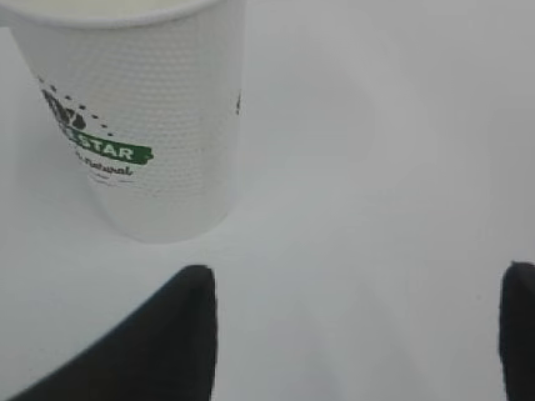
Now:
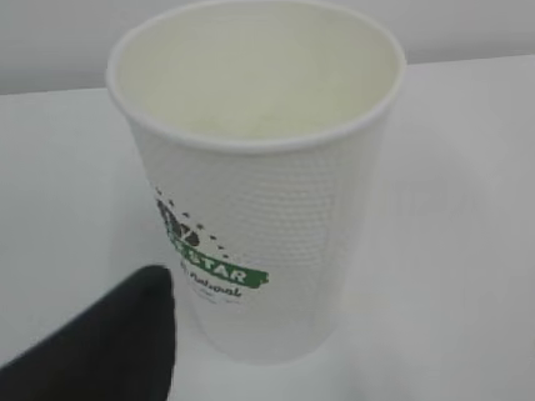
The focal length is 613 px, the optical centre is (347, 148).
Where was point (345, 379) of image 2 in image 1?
[240, 246]
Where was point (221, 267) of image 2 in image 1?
[109, 147]
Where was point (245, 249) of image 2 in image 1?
[126, 124]
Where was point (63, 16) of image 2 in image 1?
out of view
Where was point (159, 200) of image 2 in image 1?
[43, 90]
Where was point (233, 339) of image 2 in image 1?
[135, 220]
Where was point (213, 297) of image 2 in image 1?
[108, 180]
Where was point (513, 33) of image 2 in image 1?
out of view
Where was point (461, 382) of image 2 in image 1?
[341, 240]
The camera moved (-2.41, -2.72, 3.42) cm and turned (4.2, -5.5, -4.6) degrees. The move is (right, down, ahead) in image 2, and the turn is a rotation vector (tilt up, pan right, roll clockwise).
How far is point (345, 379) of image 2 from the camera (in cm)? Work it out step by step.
In image 1: (240, 246)
Lens distortion: small
Corrected for the turn = (240, 246) rotated by (-4.2, 5.5, 4.6) degrees = (289, 285)
Parallax in y = 285 - 379 = -94 px
Pixels from centre = 285 - 148 = 137 px
Depth = (focal length × move down - pixels from centre × move ahead) / parallax = (613 × (-2.72) - 137 × 3.42) / (-94) = (-1667.36 - 468.54) / (-94) = -2135.9 / (-94) = 22.7 cm
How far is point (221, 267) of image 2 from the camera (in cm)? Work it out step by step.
In image 1: (109, 147)
Lens distortion: small
Corrected for the turn = (109, 147) rotated by (-4.2, 5.5, 4.6) degrees = (173, 175)
Parallax in y = 175 - 267 = -92 px
Pixels from centre = 175 - 148 = 27 px
Depth = (focal length × move down - pixels from centre × move ahead) / parallax = (613 × (-2.72) - 27 × 3.42) / (-92) = (-1667.36 - 92.34) / (-92) = -1759.7 / (-92) = 19.1 cm
